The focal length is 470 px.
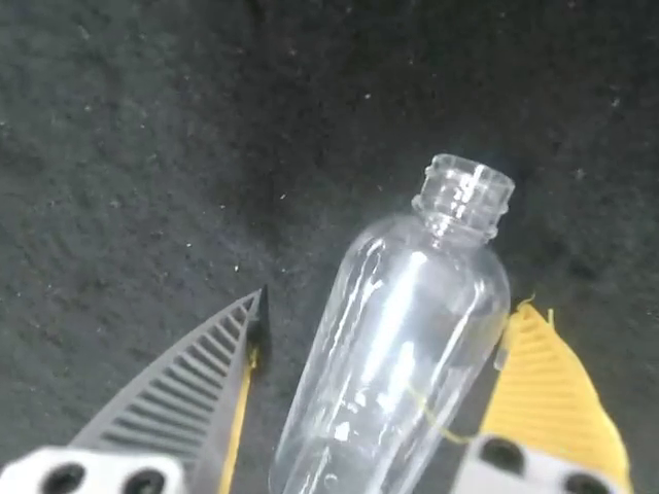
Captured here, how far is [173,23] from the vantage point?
12.4 centimetres

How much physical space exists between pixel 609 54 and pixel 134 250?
0.14m

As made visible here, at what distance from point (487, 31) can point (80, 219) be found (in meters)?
0.13

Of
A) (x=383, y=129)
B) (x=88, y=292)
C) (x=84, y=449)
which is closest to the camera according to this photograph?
(x=84, y=449)

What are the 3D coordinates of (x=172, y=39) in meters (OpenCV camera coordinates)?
(-0.039, -0.054, 0.126)

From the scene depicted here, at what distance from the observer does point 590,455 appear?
0.08 metres

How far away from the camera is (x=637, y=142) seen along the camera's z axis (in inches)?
4.73

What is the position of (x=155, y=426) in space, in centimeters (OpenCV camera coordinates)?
(-2.9, 3.4, 8.5)

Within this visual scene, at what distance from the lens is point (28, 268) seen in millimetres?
162

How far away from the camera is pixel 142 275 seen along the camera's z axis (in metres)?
0.16

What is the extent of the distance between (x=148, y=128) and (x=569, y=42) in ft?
0.37

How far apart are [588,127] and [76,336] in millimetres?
177

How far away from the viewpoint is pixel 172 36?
0.13 meters

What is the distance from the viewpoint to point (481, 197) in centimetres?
11.6

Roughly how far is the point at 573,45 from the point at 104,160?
5.17 inches

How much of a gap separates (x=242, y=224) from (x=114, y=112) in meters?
0.05

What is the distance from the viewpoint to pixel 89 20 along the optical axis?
0.13m

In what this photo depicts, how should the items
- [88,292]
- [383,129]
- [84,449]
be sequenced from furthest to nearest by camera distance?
[88,292] > [383,129] > [84,449]

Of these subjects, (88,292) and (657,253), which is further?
(88,292)

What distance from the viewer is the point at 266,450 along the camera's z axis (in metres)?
0.18

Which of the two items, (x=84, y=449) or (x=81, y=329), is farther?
(x=81, y=329)

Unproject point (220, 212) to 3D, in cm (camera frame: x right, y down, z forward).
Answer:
(-3.0, -0.9, 14.4)

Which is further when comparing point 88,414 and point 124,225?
point 88,414
